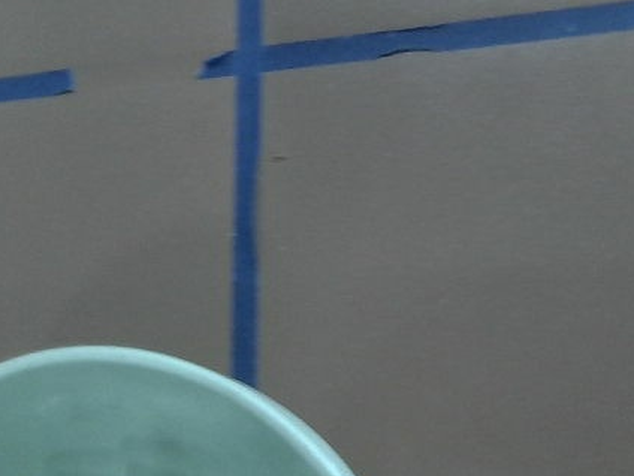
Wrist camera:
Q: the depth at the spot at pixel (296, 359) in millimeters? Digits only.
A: 239
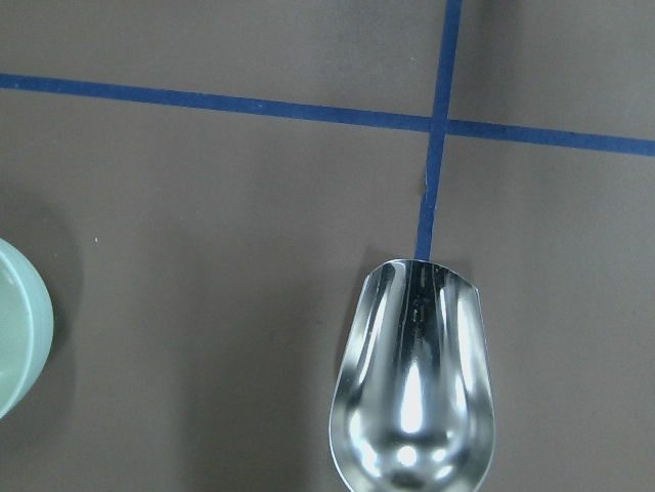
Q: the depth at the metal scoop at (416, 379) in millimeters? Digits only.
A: 289
